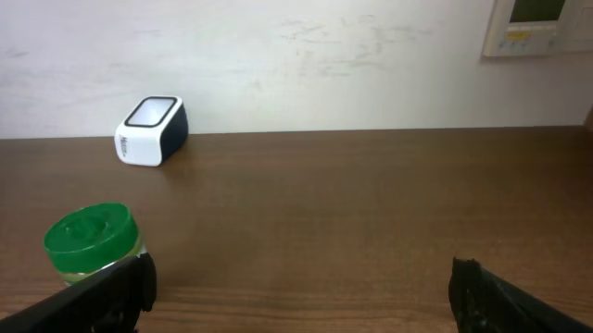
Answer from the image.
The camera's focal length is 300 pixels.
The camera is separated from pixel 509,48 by 54.2 centimetres.
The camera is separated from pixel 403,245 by 33.8 centimetres.
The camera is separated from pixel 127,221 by 25.7 centimetres.
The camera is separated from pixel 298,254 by 33.0 centimetres.
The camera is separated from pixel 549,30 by 52.6 centimetres.
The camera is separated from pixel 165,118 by 52.0 centimetres.
